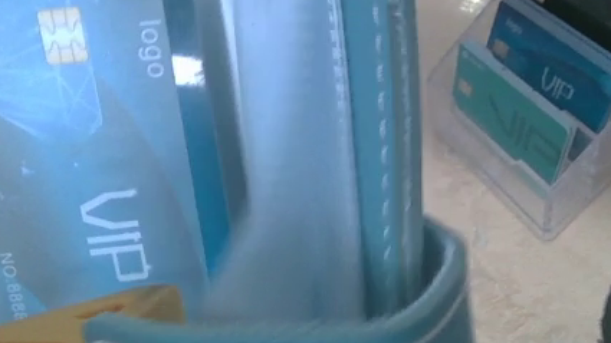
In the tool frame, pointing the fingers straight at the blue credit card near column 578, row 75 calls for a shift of 9.0 cm right and 4.1 cm down.
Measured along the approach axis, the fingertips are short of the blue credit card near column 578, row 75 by 19.2 cm.
